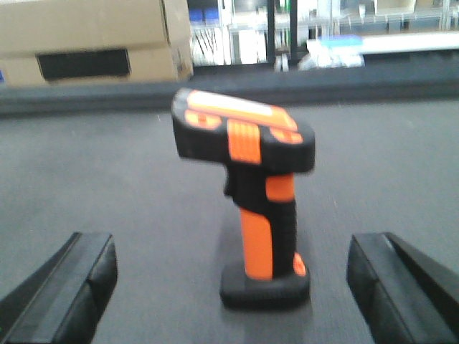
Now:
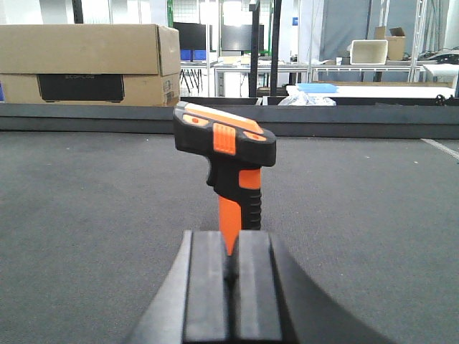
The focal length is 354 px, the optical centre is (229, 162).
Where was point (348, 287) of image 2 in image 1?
hidden
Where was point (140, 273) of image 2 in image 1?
[151, 296]
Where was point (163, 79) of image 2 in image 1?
[172, 49]
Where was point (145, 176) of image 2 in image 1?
[156, 163]
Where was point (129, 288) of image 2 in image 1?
[137, 319]
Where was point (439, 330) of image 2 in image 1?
out of view
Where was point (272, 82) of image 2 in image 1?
[292, 42]
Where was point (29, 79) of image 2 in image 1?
[29, 60]
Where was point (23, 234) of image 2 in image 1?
[19, 246]
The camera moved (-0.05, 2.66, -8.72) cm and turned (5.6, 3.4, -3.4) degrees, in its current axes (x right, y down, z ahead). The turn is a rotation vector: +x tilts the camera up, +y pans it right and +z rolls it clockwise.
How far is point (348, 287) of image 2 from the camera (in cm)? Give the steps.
Match in image 1: hidden, so can't triangulate
Depth by eye ≈ 37.0 cm
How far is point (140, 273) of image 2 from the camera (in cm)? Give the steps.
Match in image 1: (151, 296)
Lens distortion: small
Corrected for the turn = (151, 296) rotated by (-5.6, -3.4, 3.4) degrees = (115, 334)
Disparity in y = 334 - 273 = 61 px
Pixels from centre = 334 - 162 = 172 px
Depth = (focal length * move down - pixels from centre * move ahead) / disparity = (354 * 2.66 - 172 * (-8.72)) / 61 = (941.64 - (-1499.84)) / 61 = 2441.48 / 61 = 40.0 cm
